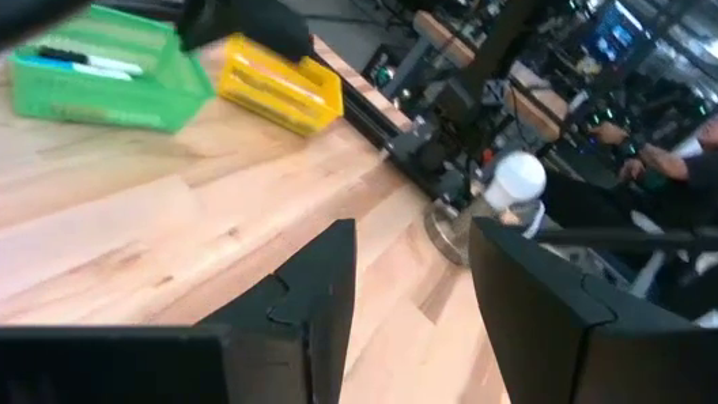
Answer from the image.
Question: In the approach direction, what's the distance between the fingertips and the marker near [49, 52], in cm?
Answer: 29.3

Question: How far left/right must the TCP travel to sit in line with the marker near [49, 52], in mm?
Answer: left 297

